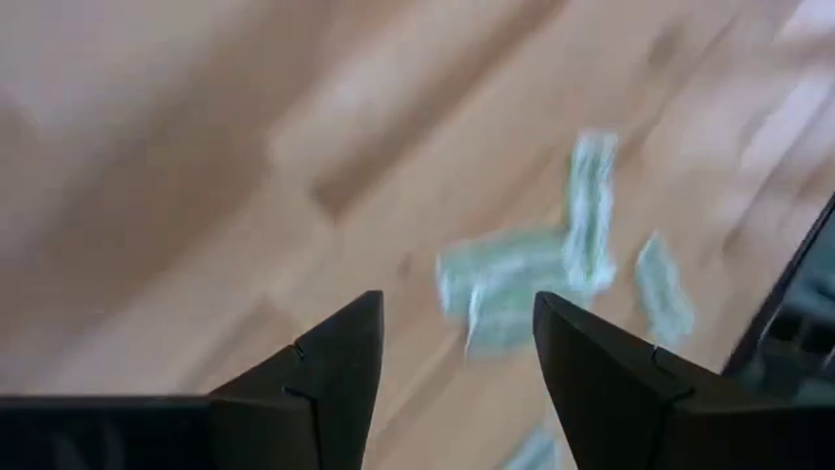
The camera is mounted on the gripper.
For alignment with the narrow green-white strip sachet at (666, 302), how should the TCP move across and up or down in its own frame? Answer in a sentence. It's 171 millimeters to the right and 95 millimeters down in the gripper's frame.
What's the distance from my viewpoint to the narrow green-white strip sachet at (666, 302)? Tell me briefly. 310 millimeters.
